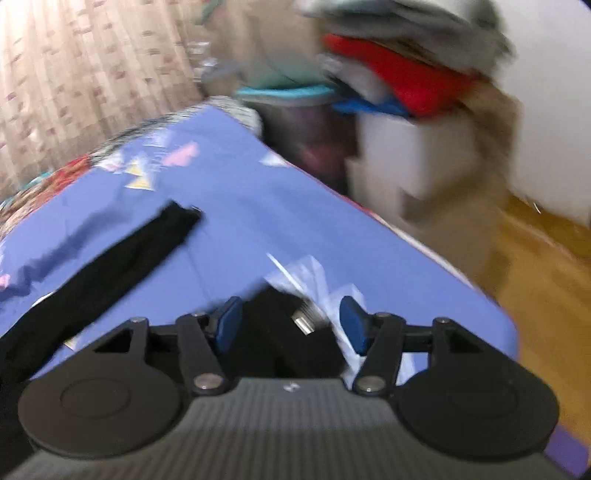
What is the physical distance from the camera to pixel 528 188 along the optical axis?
898 mm

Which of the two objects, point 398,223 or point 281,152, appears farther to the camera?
point 281,152

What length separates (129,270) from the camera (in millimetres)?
414

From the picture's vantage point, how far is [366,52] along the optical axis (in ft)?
0.99

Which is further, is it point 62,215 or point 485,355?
point 62,215

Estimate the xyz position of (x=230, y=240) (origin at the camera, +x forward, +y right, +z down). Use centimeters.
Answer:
(41.6, -9.7, -0.4)

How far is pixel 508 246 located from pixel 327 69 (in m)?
0.97

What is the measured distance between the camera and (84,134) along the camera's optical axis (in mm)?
1040

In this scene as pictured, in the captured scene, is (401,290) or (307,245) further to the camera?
(307,245)

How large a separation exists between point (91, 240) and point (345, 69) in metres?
0.64

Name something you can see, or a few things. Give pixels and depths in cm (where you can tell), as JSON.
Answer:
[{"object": "wooden floor", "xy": [547, 281]}, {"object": "teal-rimmed container", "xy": [296, 92], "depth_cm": 47.5}, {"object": "white bin", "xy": [417, 155], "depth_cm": 33.6}]

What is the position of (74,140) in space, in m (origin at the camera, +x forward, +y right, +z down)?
(1.020, -1.104, -0.511)

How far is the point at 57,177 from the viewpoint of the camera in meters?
0.74

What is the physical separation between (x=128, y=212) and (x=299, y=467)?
2.172ft

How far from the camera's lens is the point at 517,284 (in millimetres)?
759

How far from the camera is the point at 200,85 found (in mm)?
1191

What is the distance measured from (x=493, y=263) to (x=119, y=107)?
1758 millimetres

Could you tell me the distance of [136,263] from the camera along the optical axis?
1.382 feet
